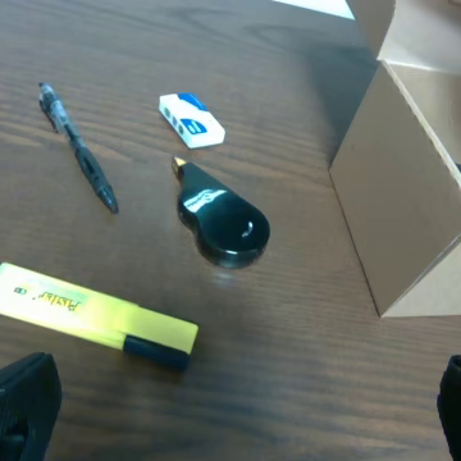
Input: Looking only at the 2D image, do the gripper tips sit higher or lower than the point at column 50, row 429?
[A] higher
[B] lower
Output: [A]
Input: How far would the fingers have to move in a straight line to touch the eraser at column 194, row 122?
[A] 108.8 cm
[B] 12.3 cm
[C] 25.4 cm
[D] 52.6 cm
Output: [C]
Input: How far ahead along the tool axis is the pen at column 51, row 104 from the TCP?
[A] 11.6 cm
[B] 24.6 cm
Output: [B]
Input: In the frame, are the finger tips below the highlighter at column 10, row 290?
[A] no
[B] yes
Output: [B]
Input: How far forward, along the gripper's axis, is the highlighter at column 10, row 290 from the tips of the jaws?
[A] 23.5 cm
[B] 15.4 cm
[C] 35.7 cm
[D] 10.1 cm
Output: [D]
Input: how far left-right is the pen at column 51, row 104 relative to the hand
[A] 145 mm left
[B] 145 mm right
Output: [A]
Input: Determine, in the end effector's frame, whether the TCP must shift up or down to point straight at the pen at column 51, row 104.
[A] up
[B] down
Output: [A]
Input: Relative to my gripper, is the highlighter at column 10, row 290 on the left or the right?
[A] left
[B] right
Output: [A]
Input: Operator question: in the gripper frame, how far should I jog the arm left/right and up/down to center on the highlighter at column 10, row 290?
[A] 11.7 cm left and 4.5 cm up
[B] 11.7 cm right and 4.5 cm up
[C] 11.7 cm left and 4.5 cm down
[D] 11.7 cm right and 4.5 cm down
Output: [C]
